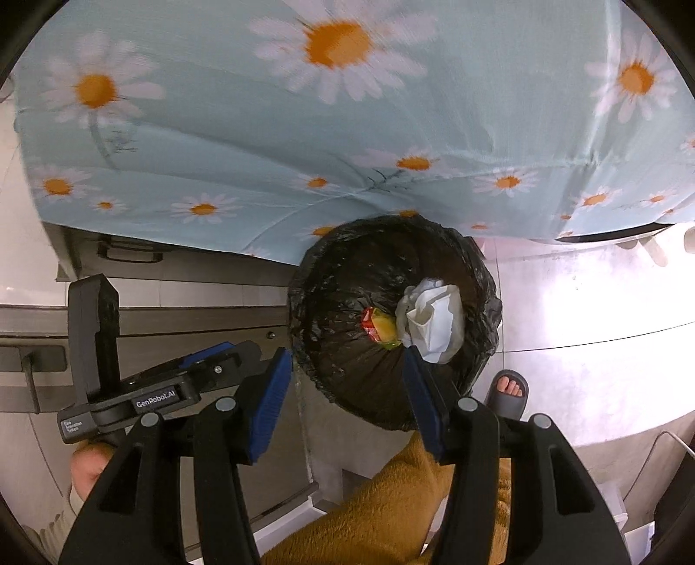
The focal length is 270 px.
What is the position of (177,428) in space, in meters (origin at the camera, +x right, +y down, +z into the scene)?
(-0.054, 0.045, 0.066)

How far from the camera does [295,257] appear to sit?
37.0cm

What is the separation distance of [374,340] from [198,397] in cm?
29.3

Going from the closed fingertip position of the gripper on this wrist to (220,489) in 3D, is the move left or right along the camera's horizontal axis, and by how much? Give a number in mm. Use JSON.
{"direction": "left", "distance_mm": 30}

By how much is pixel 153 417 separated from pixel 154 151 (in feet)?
0.426

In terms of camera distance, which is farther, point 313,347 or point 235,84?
point 313,347

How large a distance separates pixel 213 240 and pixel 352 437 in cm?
92.6

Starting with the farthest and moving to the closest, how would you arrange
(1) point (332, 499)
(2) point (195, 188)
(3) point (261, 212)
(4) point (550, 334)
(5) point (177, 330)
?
(1) point (332, 499), (5) point (177, 330), (4) point (550, 334), (3) point (261, 212), (2) point (195, 188)

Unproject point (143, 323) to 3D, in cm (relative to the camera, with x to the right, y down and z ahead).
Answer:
(-55.2, 9.6, 58.1)

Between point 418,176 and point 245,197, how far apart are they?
0.439 feet

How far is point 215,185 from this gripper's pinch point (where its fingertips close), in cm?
14.8

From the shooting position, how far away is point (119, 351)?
1.674 feet

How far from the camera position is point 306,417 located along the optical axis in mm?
1053

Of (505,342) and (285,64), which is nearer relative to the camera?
(285,64)

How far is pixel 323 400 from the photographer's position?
3.287ft

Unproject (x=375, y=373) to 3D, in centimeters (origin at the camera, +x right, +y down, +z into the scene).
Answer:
(4.4, 12.0, 36.3)

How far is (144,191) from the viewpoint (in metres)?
0.142

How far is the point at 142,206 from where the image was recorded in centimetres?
16.2

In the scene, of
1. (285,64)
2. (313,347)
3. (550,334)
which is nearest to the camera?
(285,64)

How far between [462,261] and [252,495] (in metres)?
1.104

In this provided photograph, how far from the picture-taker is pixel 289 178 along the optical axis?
0.174m

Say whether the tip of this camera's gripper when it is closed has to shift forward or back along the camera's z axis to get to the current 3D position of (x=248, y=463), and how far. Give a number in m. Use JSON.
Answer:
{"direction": "back", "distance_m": 0.068}

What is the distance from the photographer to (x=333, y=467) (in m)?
0.984

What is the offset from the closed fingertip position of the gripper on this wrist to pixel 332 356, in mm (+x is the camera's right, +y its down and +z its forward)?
(-18, 58, 239)

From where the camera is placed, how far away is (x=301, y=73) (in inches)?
2.94

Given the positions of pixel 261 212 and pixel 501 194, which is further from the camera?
pixel 261 212

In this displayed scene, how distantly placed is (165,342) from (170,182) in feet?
2.210
